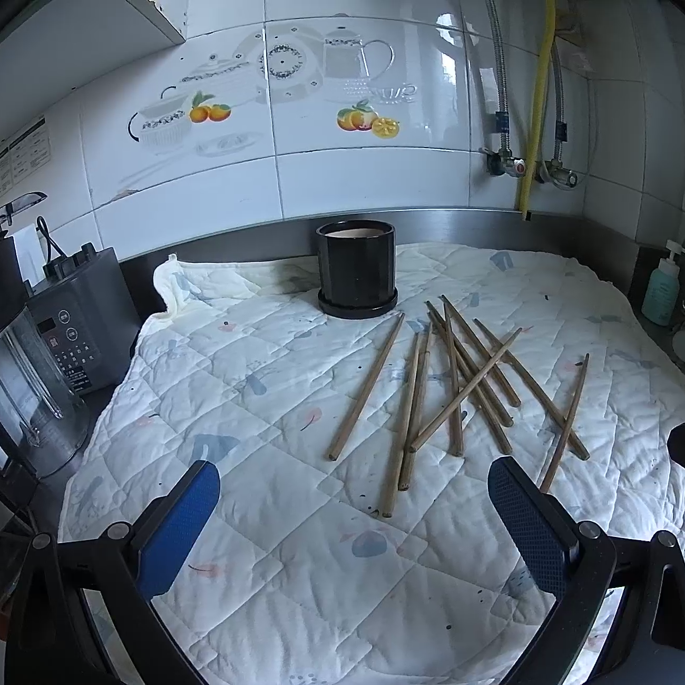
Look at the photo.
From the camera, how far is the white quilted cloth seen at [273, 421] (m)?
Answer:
About 0.287 m
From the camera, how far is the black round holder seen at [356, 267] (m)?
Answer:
About 0.391 m
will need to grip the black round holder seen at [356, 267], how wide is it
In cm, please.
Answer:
About 10.1 cm
